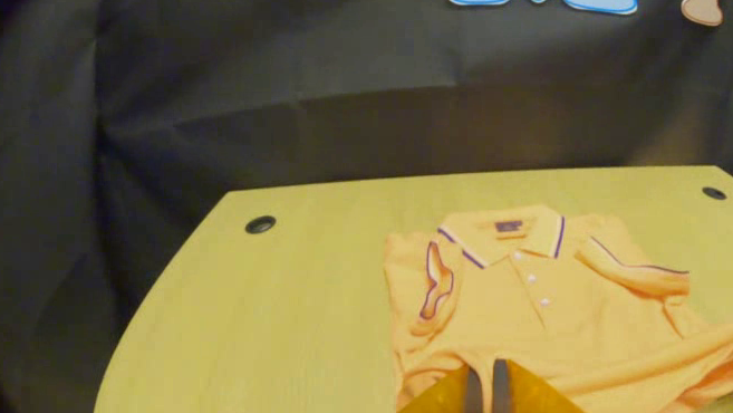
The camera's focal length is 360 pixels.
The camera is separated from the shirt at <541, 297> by 356 mm.
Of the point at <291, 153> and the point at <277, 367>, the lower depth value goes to the point at <277, 367>.
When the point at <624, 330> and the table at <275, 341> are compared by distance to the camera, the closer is the point at <624, 330>.
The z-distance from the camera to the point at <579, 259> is 393 mm.
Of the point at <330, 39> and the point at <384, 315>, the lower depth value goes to the point at <384, 315>.
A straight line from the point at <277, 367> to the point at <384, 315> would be 142 mm long.
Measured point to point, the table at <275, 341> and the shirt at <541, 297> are 315 mm apart.
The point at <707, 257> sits 328 mm from the camera.
